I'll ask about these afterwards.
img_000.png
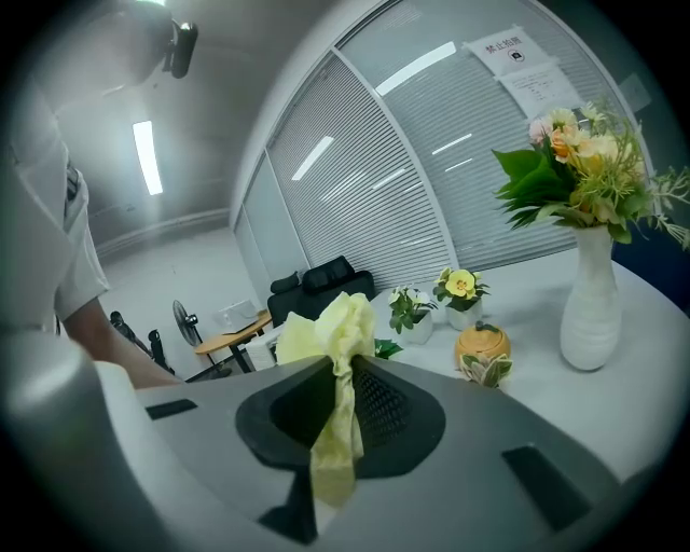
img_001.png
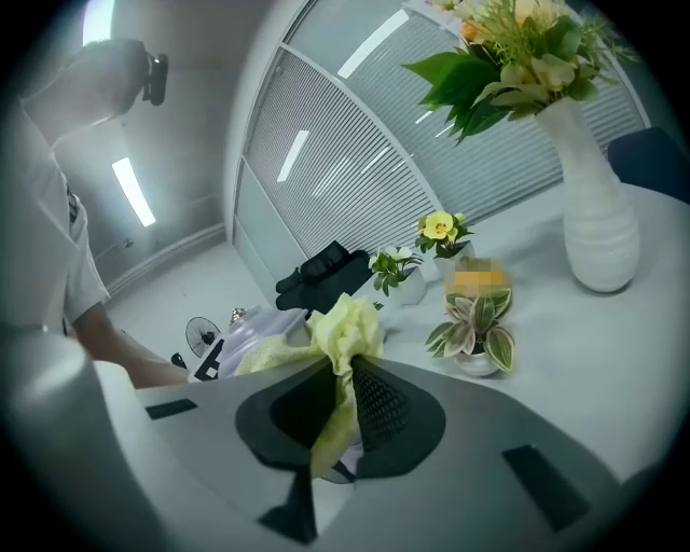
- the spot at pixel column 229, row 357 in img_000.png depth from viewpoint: 251.5 centimetres.
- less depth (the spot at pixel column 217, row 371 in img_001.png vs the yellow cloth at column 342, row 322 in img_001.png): The yellow cloth at column 342, row 322 in img_001.png.
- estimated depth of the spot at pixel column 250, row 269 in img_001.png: 299.8 centimetres.
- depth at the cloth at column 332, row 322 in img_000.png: 9.5 centimetres.
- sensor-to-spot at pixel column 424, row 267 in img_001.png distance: 51.1 centimetres.
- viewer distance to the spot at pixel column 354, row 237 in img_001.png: 101.9 centimetres.
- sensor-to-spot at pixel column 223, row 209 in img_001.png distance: 245.8 centimetres.
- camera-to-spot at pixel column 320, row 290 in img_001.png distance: 105.5 centimetres.
